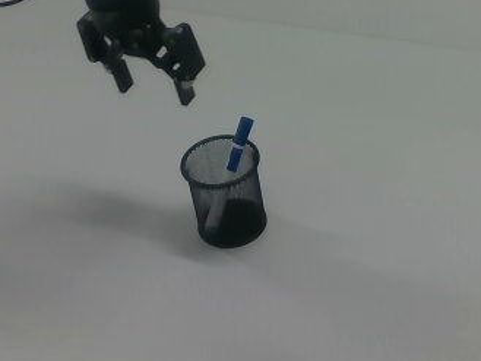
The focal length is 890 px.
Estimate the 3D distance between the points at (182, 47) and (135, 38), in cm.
5.7
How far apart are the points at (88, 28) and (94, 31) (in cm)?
0.8
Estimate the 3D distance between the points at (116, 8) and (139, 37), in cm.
5.7
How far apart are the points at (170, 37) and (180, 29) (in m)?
0.01
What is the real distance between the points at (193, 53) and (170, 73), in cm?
3.6
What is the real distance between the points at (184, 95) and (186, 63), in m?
0.06
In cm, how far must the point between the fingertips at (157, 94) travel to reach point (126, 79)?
4.4
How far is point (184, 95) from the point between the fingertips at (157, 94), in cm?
5.0
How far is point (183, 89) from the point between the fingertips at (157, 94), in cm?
5.4
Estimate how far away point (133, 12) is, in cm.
92.1
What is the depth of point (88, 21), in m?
1.00
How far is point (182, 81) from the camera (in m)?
0.98
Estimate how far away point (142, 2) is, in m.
0.92
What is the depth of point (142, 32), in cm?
95.2
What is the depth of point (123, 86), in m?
1.04
